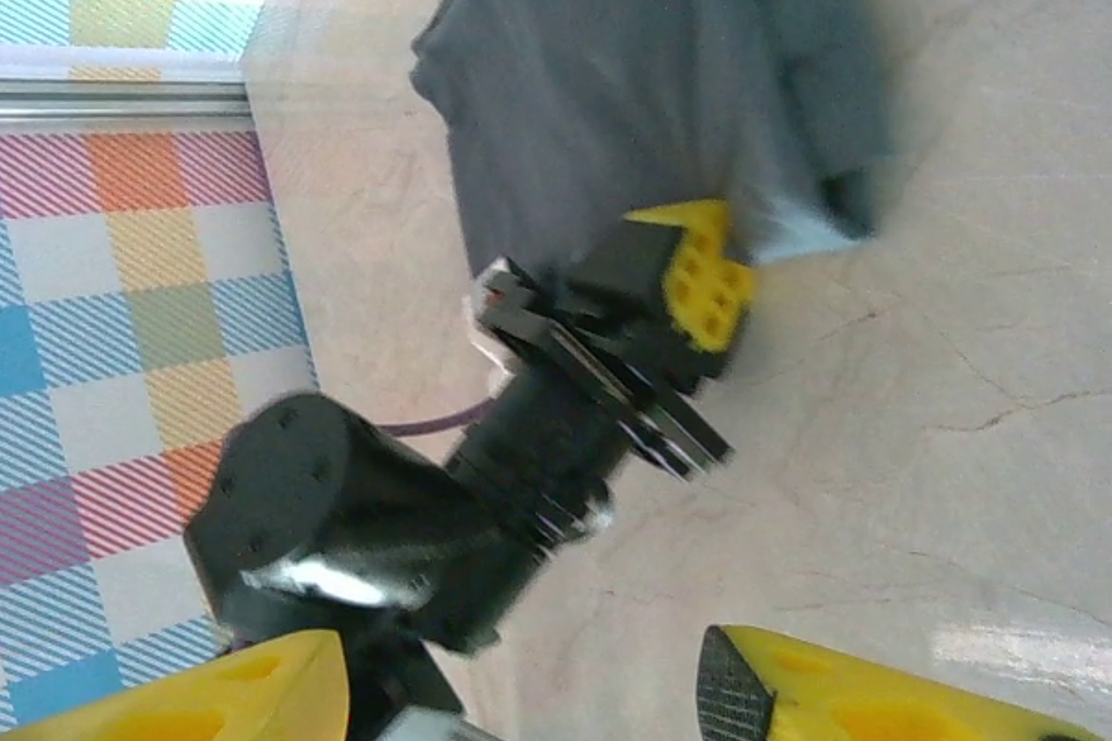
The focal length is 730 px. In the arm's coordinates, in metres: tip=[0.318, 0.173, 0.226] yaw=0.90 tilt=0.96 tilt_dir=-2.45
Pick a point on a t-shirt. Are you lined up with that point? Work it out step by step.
T-shirt: at (632, 95)
Spot straight below the gripper: right of the picture
Offset right in the picture ≈ -0.190 m
Offset up in the picture ≈ 0.096 m
Picture right, in the arm's axes = (cos(yaw), sin(yaw)) = (cos(0.90), sin(0.90)) = (0.622, 0.783)
Picture up, in the arm's axes = (-sin(yaw), cos(yaw)) = (-0.783, 0.622)
Move = offset right × picture right + offset up × picture up = -0.190 × (0.622, 0.783) + 0.096 × (-0.783, 0.622) = (-0.193, -0.089) m
New position = tip + move = (0.318, 0.173) + (-0.193, -0.089) = (0.125, 0.084) m
Length of the move = √((-0.193)² + (-0.089)²) = 0.213 m
Lined up (within 0.02 m)? 0.213 ≥ 0.02, so no
